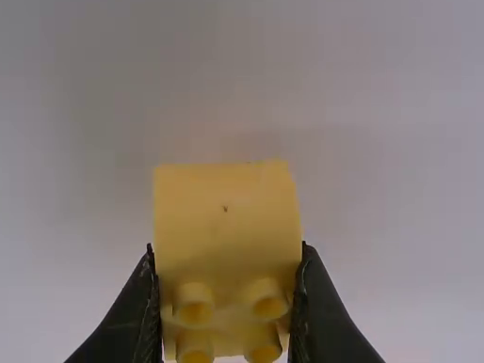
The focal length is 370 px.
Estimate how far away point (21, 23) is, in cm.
9.1
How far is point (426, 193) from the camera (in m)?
0.127
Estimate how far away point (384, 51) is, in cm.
10.4
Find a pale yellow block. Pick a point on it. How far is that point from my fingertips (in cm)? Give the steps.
Where the fingertips would meet: pixel (200, 274), depth ≈ 9.5 cm
Pale yellow block: pixel (229, 228), depth ≈ 8.1 cm
Ahead = object depth − fingertip depth = 8.1 − 9.5 = -1.4 cm
Right of the fingertips ≈ 0.6 cm
Down from the fingertips ≈ -1.5 cm
Straight-line distance = √(ahead² + right² + down²) = √((-1.4)² + 0.6² + (-1.5)²) = 2.1 cm
